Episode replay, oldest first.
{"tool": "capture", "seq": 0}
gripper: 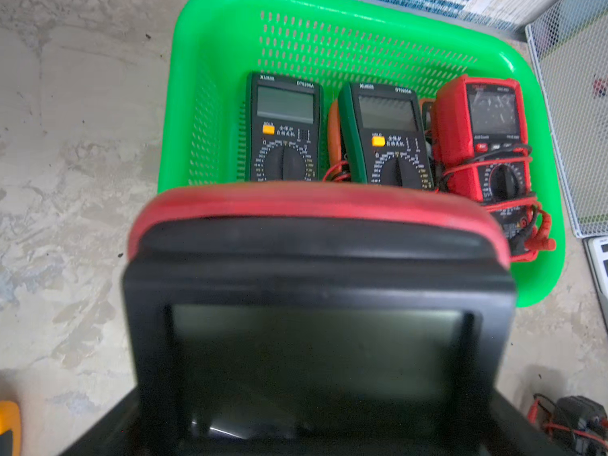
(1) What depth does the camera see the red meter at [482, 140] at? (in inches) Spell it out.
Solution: nine inches
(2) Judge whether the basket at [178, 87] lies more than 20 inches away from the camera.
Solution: no
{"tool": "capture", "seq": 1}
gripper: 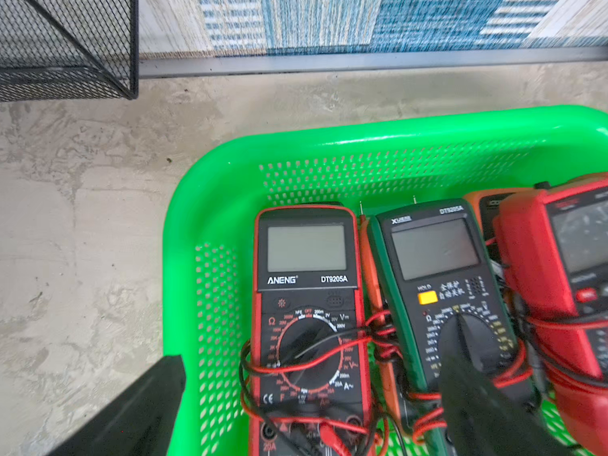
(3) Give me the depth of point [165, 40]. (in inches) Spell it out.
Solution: twelve inches
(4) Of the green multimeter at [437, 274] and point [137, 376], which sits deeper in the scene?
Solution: point [137, 376]
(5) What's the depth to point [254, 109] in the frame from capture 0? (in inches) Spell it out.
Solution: eleven inches
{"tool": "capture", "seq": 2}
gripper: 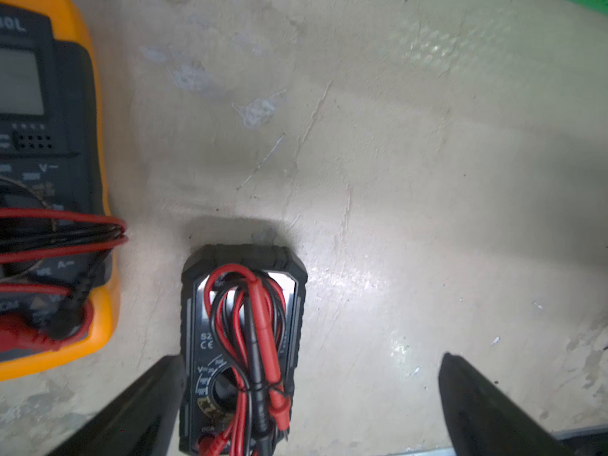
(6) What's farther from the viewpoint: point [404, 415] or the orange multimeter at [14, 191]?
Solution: point [404, 415]
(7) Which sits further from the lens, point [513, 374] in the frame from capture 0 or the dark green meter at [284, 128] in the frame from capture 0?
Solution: point [513, 374] in the frame from capture 0
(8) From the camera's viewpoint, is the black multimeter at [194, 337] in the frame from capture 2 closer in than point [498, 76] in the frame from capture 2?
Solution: yes
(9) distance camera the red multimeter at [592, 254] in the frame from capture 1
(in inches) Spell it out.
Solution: six inches
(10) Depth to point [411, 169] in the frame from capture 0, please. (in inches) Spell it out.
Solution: ten inches
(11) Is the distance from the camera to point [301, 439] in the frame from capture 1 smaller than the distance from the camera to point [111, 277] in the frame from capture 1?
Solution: yes
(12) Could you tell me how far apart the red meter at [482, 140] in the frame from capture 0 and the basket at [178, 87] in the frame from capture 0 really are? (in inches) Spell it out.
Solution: ten inches
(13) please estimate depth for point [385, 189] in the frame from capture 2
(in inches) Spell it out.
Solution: seven inches
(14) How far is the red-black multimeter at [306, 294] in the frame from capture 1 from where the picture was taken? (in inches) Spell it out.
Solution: eight inches
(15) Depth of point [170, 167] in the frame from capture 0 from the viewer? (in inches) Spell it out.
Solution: seven inches
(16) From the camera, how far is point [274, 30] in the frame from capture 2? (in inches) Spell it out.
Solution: five inches
